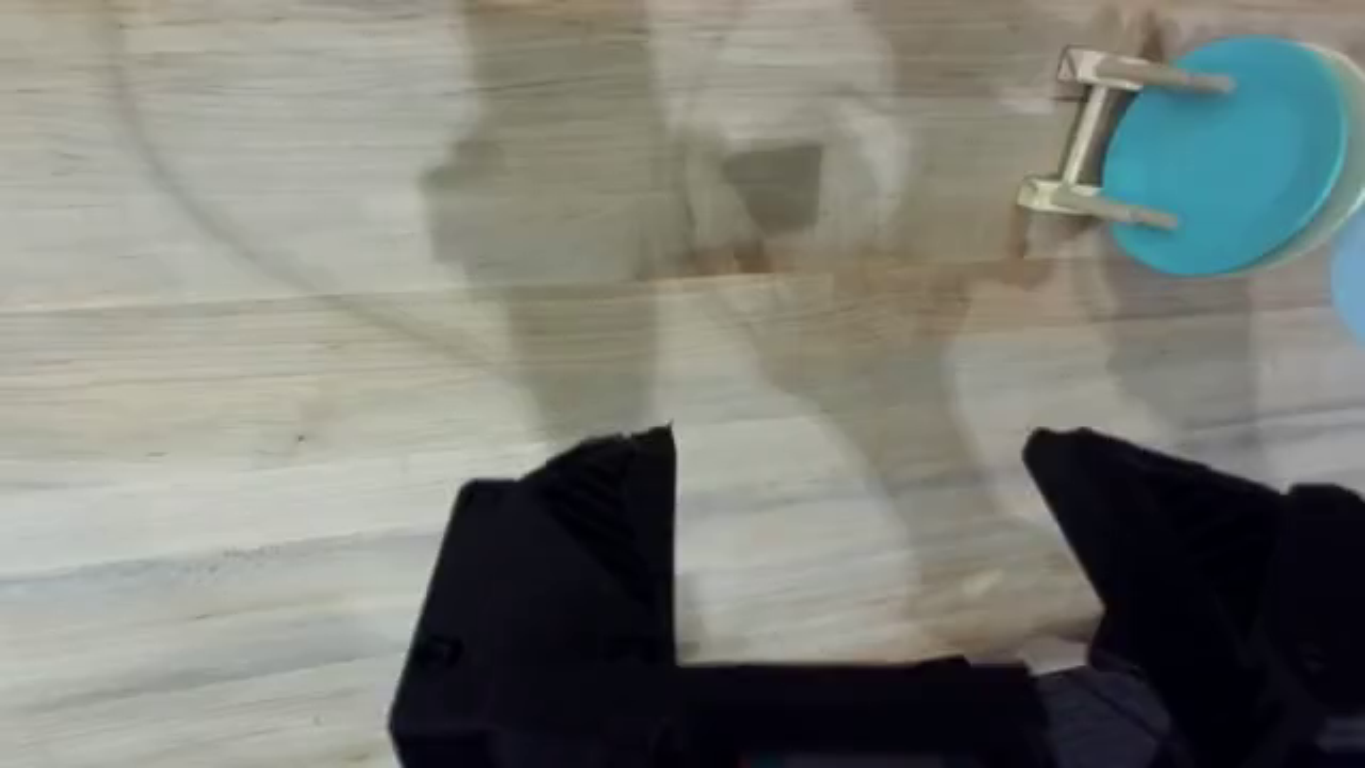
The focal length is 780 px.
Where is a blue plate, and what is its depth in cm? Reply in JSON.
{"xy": [1229, 161], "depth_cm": 38.1}
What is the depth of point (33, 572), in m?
0.398
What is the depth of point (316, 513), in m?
0.424
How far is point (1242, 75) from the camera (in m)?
0.375
